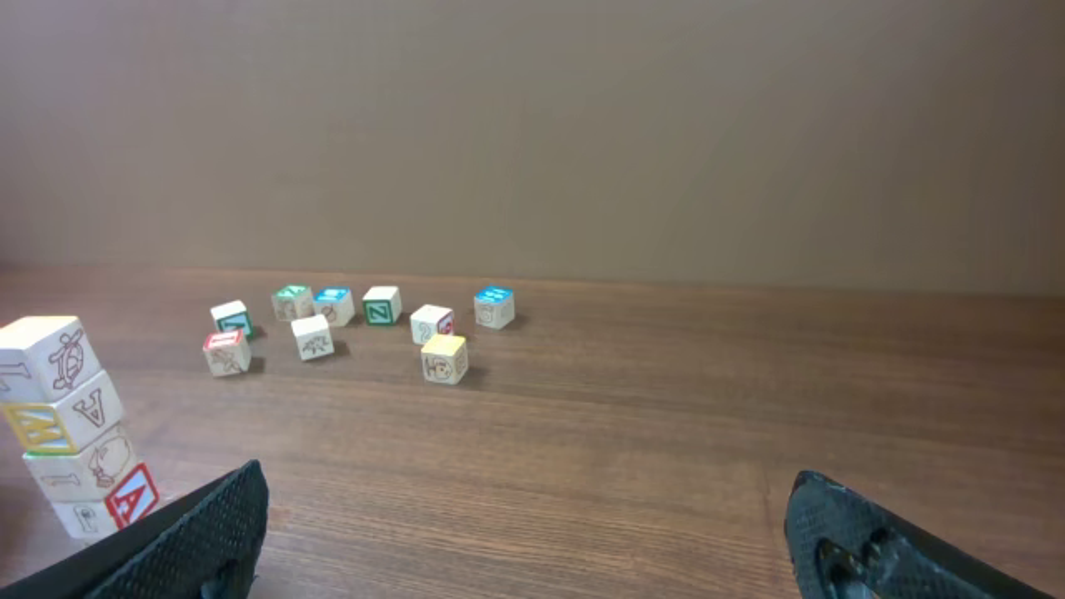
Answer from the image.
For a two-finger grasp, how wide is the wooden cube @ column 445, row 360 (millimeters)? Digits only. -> 36
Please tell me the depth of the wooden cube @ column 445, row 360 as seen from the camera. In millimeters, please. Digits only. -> 451
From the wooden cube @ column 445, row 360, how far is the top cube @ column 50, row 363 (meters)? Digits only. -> 0.255
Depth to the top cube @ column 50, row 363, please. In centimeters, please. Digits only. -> 24.7
